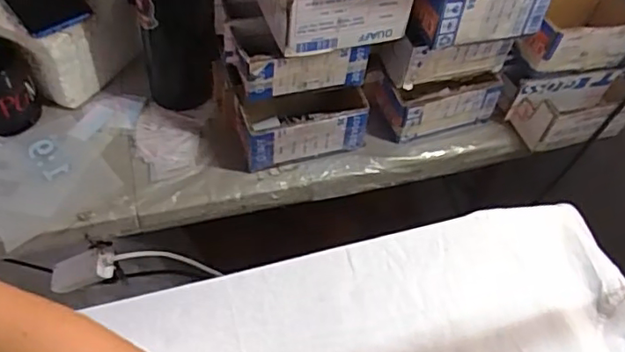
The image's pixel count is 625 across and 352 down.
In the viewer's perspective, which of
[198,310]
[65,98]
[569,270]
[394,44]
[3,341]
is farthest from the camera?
[65,98]

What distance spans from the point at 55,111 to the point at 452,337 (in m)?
0.607

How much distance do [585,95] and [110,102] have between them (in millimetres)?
677

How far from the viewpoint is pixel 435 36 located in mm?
650

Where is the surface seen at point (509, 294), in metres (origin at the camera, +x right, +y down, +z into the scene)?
(0.174, 0.105, 0.504)

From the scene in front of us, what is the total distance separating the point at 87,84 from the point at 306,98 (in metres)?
0.303

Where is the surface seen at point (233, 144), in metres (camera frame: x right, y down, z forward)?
(-0.102, -0.041, 0.755)

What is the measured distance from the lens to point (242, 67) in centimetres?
65.8

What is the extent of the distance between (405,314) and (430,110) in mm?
342

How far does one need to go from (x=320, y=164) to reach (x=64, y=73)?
1.125 ft

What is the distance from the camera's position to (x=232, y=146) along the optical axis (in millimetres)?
754

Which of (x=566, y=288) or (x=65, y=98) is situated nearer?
(x=566, y=288)

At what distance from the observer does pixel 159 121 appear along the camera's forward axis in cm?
79.0

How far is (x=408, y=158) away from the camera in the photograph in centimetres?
77.5

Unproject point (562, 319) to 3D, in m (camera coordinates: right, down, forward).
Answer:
(0.218, 0.125, 0.495)

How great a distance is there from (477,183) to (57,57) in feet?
1.927

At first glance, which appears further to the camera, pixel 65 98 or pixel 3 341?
pixel 65 98

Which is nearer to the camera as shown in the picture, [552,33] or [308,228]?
[552,33]

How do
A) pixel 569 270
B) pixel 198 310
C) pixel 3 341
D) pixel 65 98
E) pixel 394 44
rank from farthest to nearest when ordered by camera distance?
pixel 65 98
pixel 394 44
pixel 569 270
pixel 198 310
pixel 3 341

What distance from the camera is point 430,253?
52.8cm

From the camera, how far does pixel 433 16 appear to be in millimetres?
644

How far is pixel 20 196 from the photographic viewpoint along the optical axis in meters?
0.704

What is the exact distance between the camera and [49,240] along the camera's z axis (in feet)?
2.274
